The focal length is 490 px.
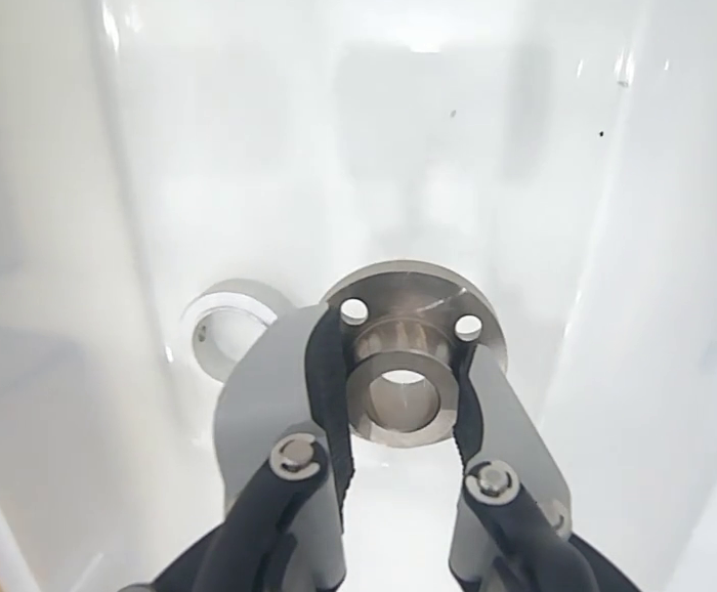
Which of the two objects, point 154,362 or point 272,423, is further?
point 154,362

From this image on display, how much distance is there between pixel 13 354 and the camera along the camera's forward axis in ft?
0.678

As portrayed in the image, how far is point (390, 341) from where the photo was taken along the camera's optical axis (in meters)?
0.121

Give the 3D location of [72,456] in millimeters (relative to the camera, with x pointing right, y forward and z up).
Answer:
(-131, 220, -72)

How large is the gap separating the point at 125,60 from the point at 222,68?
0.116ft

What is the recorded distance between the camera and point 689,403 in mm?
187

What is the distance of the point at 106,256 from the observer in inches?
8.28

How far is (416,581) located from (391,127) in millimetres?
229

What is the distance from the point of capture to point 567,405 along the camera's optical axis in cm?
19.7

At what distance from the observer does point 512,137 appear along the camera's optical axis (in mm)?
166

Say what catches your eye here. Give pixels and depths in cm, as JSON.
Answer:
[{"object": "flanged metal bushing", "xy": [417, 303], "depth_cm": 12.5}]

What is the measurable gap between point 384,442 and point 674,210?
0.417 ft

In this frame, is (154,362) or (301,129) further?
(154,362)

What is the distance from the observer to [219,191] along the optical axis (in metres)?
0.191

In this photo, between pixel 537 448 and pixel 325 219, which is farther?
pixel 325 219

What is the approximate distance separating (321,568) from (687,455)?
0.612ft

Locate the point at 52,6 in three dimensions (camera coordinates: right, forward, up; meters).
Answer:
(-0.104, 0.178, 0.098)

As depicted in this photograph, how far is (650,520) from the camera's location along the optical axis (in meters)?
0.212
